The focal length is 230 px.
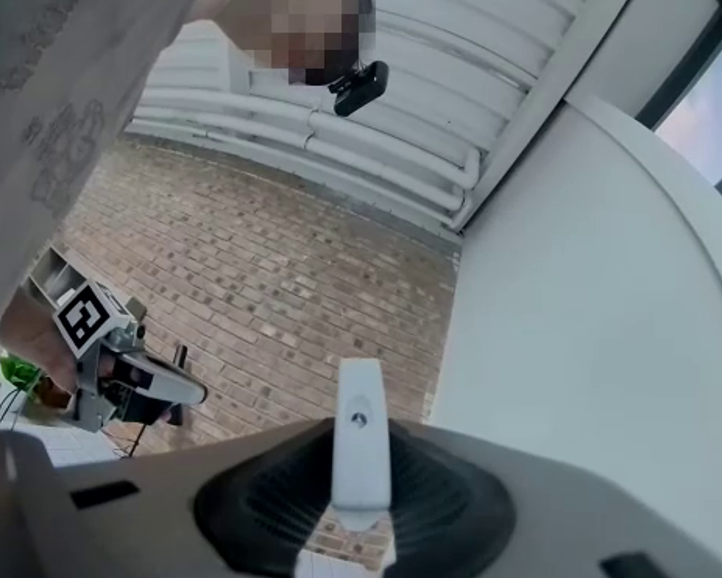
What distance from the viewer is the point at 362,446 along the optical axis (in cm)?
7.6

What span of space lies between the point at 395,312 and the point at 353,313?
22.2 centimetres

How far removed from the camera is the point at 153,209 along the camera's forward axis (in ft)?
3.841

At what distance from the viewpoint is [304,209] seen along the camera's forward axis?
1410 mm

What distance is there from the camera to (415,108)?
4.185ft

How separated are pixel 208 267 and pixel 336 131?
1017 millimetres

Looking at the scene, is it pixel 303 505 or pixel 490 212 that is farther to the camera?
pixel 490 212

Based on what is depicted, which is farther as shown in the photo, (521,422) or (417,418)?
(417,418)

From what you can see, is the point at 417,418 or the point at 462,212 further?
the point at 462,212

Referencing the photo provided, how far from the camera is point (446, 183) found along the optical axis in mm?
1338

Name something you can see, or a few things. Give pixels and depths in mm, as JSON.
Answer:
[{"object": "remote", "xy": [362, 435], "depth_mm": 79}]

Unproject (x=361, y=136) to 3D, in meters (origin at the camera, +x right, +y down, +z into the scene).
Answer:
(0.003, -0.847, 1.192)

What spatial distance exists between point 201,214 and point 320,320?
0.986 meters

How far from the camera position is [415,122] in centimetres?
134.2

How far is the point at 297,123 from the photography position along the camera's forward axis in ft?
4.227

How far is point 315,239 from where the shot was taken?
1.309 meters

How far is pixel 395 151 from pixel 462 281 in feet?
2.692

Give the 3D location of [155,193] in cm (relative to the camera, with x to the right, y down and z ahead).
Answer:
(-137.9, -67.3, 123.4)
